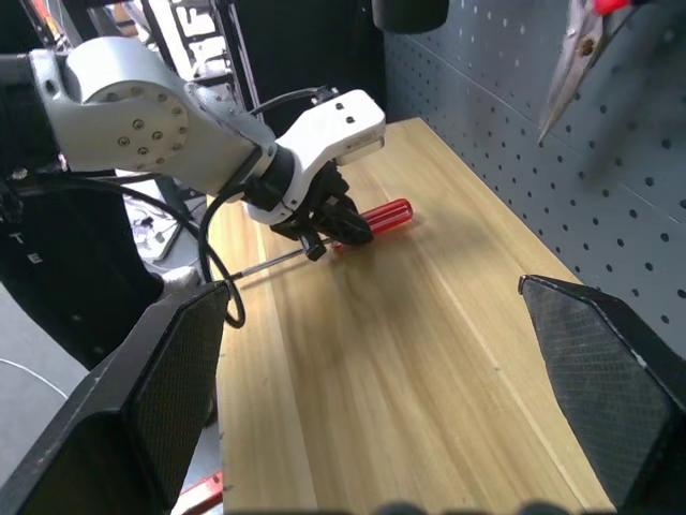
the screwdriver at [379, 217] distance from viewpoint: 17 inches
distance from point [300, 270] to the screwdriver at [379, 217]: 4 inches
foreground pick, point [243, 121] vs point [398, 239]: point [243, 121]
